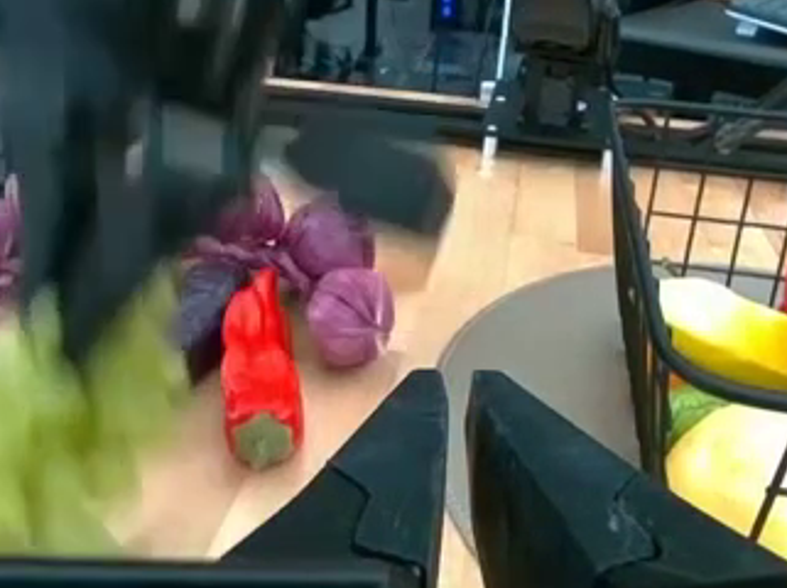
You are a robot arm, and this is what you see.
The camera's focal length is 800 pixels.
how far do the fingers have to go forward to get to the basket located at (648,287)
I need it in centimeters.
16.3
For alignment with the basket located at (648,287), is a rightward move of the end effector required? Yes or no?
yes
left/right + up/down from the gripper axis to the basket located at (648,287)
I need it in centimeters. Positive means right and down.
8.2, 4.7
